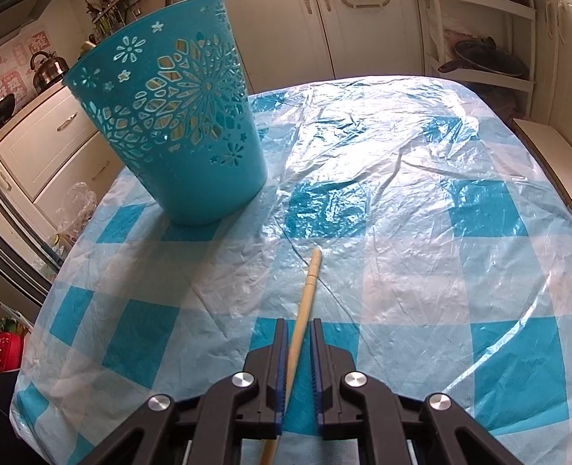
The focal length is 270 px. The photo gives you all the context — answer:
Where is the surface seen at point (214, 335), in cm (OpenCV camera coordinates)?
(-4.1, 5.7, 14.0)

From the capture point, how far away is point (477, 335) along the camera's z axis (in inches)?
3.81

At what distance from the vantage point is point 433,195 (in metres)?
0.167

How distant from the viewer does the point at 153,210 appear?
253 mm

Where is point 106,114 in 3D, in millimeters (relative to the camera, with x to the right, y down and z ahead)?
(-110, -75, 128)

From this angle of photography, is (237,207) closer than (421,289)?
No

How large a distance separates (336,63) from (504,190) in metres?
1.024

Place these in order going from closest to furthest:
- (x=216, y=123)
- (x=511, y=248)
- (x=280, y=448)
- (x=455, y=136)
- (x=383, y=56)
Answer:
(x=280, y=448) < (x=511, y=248) < (x=216, y=123) < (x=455, y=136) < (x=383, y=56)

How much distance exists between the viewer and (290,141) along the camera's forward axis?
0.262 m

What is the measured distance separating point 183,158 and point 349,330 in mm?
143

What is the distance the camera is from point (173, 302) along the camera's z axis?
0.164m

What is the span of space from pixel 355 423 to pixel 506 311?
0.330ft

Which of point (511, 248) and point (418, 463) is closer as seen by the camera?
point (418, 463)

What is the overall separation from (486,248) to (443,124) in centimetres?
16.2

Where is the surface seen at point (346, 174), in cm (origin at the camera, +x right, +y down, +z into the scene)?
(4.7, -4.6, 20.6)

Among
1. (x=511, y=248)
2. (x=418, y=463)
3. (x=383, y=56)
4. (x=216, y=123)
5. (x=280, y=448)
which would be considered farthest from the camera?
(x=383, y=56)

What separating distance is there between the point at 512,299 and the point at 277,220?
0.516ft

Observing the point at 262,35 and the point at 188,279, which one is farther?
the point at 262,35

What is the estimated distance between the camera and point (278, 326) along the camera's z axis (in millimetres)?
112

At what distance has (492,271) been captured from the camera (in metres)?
0.115

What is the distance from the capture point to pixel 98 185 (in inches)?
44.48

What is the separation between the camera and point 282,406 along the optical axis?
0.069 metres

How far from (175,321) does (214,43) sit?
0.570 feet
